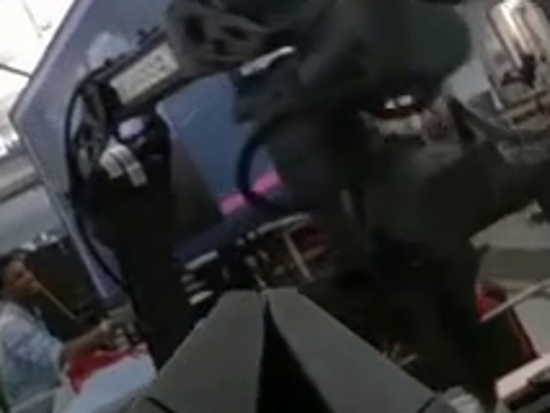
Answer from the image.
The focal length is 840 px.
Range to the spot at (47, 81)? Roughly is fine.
around 1.43 m
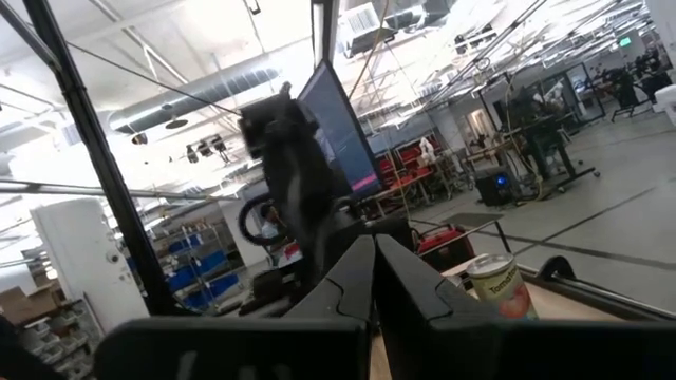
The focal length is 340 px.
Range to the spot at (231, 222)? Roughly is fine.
around 5.07 m
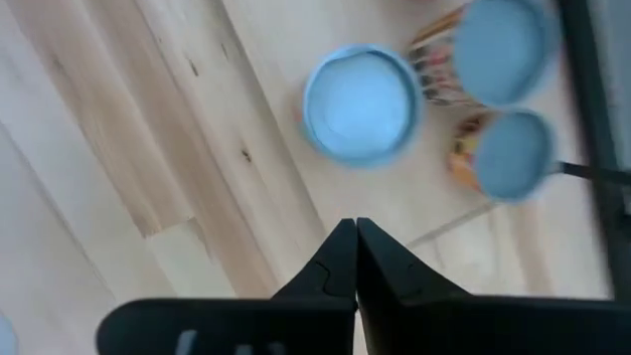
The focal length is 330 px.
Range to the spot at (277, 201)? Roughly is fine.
around 0.28 m
